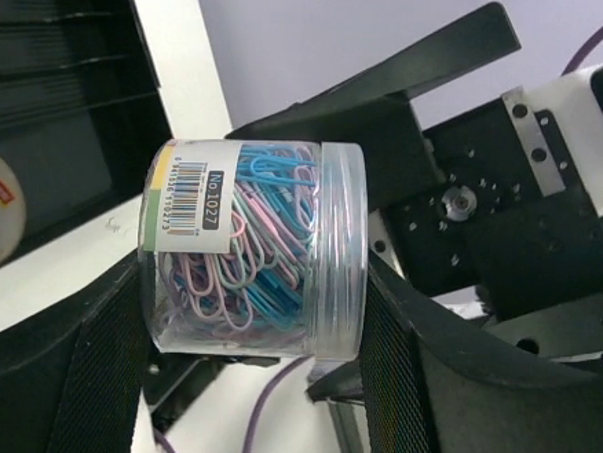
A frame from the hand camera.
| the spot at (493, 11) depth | 21cm |
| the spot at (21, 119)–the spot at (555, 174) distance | 40cm |
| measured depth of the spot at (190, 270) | 13cm |
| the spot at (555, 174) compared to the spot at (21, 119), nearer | the spot at (555, 174) |
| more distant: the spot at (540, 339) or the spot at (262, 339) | the spot at (540, 339) |
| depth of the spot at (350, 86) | 20cm |
